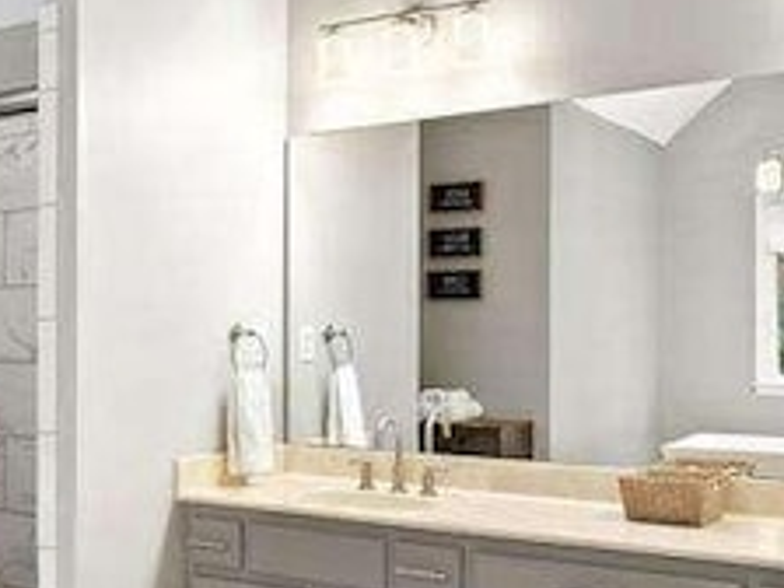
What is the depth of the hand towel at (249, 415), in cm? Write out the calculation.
Endpoints: (244, 353), (255, 477)
Actual size ≈ 38.2 cm
Apparent size = √((255 - 244)² + (477 - 353)²) = 124 px
Focal length ≈ 1120 px
Distance from the camera = focal length · actual size / apparent size = 1120 · 38.2 / 124 = 345.0 cm
